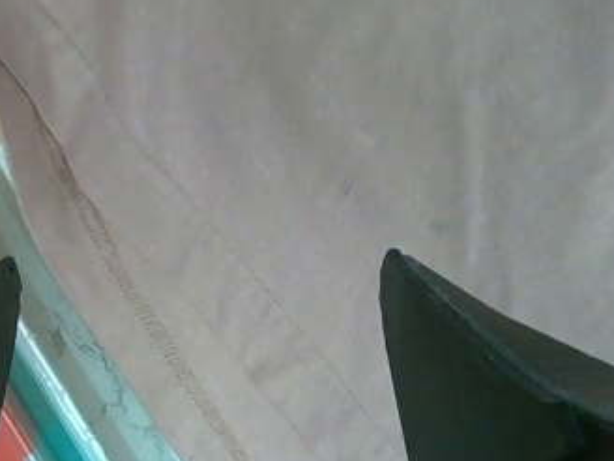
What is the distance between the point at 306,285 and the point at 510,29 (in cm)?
10.5

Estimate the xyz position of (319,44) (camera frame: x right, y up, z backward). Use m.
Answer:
(0.004, 0.059, -0.232)

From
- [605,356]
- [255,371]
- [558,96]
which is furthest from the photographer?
[255,371]

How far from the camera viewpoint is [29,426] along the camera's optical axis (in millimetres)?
244

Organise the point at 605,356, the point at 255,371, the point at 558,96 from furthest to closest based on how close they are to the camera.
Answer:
1. the point at 255,371
2. the point at 605,356
3. the point at 558,96

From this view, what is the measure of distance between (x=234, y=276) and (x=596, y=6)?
0.141 m

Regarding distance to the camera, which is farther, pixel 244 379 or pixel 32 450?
pixel 244 379

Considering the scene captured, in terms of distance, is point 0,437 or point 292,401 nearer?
point 0,437

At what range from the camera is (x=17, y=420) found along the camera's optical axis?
241 mm

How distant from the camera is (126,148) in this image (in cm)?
25.2

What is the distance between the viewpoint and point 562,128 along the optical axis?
0.229m

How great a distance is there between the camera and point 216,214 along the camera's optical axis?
10.05 inches

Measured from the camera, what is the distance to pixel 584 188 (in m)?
0.234

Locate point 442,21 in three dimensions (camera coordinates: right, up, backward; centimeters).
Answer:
(4.0, 6.3, -22.4)

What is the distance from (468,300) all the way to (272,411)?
0.555ft

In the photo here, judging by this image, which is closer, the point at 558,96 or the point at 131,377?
the point at 558,96

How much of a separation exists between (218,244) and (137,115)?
53 millimetres

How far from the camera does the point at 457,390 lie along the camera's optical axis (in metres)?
0.110

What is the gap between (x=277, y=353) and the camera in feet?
0.881

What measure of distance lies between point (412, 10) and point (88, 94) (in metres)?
0.112

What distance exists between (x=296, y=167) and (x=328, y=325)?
0.187ft

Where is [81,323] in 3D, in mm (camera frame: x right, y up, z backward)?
(-87, -36, -279)

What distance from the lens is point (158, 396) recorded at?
28.3cm
